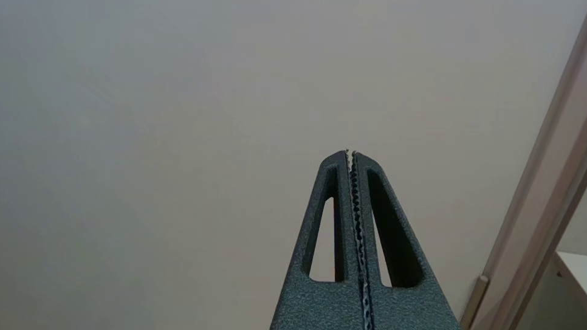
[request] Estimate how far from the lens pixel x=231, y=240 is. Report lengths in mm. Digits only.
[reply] 631
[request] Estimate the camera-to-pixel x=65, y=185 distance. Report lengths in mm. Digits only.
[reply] 627
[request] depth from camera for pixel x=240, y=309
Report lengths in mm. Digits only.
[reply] 696
